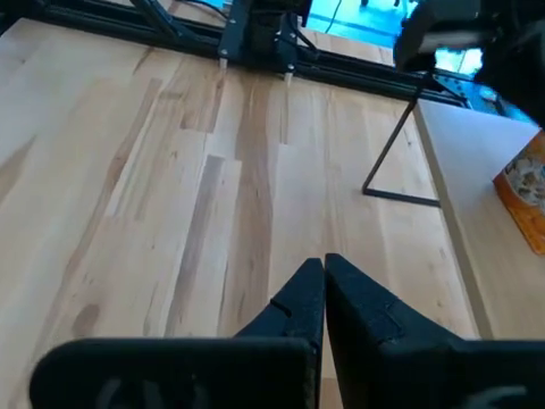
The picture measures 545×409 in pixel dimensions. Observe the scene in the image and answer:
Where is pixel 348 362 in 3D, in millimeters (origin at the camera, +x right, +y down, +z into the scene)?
(16, 34, 77)

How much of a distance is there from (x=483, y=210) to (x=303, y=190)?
22.2 cm

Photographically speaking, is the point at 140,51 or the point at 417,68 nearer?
the point at 417,68

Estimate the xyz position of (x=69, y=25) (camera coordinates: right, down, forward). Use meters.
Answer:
(-0.313, -0.277, 0.579)

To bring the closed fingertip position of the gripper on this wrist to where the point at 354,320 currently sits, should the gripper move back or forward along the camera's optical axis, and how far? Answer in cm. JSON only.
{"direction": "back", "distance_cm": 3.8}

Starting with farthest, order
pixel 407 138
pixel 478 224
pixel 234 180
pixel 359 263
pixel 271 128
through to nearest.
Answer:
pixel 407 138
pixel 271 128
pixel 234 180
pixel 359 263
pixel 478 224

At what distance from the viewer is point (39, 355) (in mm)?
294

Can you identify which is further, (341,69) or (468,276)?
(341,69)

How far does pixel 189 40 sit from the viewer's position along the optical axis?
23.29 inches

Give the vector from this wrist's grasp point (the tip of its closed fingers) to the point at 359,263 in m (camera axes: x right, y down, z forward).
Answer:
(0.082, 0.047, 0.299)

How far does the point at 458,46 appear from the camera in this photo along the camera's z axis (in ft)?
0.724

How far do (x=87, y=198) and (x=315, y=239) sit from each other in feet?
0.815

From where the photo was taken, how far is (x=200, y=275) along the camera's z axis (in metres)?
0.363

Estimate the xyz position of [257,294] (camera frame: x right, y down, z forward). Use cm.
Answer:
(-1.4, 8.9, 36.1)

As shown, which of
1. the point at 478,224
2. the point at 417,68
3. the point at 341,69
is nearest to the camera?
the point at 417,68

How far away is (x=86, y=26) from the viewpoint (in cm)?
58.0

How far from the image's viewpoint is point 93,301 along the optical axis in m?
0.328

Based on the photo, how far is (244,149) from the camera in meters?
0.486

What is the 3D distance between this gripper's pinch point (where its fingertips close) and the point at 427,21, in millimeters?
172

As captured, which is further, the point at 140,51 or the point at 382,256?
the point at 140,51

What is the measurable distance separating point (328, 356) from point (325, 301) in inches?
11.16

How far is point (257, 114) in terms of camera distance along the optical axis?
0.538 m

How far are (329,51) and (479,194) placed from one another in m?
0.491

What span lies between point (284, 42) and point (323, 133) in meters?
0.184

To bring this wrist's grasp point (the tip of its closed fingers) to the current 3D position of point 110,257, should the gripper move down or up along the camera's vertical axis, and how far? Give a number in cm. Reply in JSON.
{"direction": "down", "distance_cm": 3.2}

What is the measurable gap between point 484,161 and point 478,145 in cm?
2.2

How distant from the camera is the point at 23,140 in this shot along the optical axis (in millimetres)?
425
